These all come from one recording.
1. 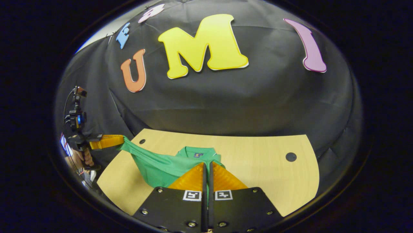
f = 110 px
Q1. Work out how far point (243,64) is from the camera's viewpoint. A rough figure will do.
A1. 286 millimetres

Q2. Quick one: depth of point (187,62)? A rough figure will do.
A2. 349 millimetres

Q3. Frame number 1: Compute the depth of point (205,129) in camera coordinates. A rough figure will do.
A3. 528 millimetres

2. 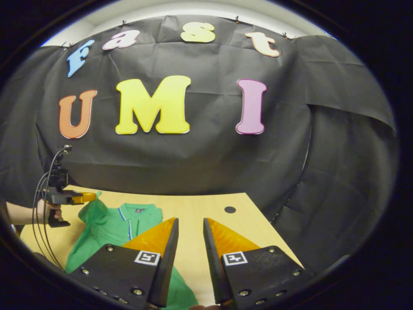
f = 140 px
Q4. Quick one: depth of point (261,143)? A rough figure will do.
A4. 647 millimetres

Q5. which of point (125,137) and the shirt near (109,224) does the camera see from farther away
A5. point (125,137)

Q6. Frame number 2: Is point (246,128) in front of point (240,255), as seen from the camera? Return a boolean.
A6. false

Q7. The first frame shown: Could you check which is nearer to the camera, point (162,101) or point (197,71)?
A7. point (197,71)

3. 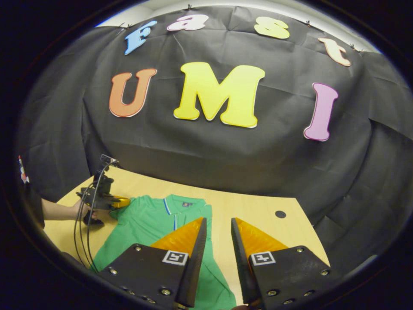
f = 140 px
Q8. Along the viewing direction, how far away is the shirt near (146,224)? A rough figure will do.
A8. 368 millimetres

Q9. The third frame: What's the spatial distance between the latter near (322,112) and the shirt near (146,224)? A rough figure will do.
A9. 846 millimetres

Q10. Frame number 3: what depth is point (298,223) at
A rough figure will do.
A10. 404 millimetres

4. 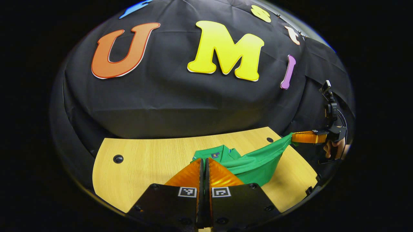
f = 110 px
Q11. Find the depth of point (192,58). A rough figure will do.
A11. 299 millimetres

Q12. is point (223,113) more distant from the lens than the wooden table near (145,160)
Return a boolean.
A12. true

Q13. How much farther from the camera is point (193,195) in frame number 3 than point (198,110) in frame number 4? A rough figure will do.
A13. 163 millimetres

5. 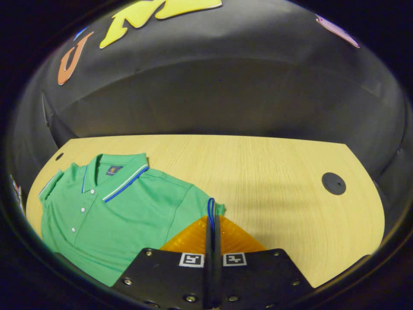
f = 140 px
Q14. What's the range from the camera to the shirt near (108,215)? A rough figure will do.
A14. 150 millimetres

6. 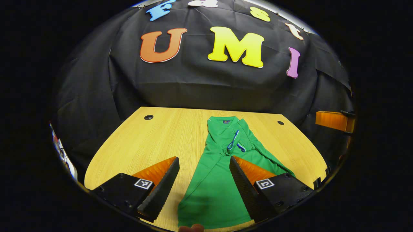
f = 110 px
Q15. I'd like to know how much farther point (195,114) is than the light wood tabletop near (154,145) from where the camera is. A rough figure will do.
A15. 247 millimetres

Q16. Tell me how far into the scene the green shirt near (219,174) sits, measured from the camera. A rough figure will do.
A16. 241 millimetres

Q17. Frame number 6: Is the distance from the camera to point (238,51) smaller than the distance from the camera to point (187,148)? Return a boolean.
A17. false

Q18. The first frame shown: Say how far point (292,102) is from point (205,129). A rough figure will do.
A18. 439 millimetres

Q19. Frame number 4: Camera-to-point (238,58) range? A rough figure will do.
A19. 336 millimetres

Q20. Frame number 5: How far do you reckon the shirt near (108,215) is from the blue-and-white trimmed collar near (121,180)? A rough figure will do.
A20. 73 millimetres

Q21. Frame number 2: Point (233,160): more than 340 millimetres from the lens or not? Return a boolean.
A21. true

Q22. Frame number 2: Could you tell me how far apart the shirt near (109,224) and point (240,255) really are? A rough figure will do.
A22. 537 millimetres

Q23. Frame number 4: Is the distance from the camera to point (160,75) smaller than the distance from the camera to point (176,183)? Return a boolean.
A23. false

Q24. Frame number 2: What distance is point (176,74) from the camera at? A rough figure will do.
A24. 520 millimetres

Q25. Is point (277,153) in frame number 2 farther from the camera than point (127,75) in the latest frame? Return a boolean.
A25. true

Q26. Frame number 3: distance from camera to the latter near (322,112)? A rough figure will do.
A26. 405 millimetres

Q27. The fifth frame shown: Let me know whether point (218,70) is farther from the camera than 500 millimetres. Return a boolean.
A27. false

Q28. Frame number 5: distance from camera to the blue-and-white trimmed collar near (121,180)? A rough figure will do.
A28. 199 millimetres

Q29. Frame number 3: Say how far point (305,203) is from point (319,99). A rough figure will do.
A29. 624 millimetres

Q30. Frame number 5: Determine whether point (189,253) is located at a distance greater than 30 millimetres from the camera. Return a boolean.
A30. true

